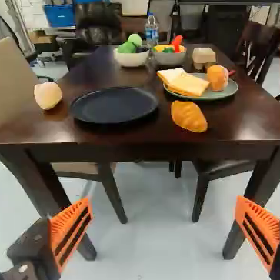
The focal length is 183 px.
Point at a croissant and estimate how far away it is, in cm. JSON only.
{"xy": [188, 116], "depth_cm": 43.3}
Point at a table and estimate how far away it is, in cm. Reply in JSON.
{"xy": [260, 123], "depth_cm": 47.2}
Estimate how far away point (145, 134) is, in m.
0.44
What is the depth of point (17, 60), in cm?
79.2
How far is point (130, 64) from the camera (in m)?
0.81
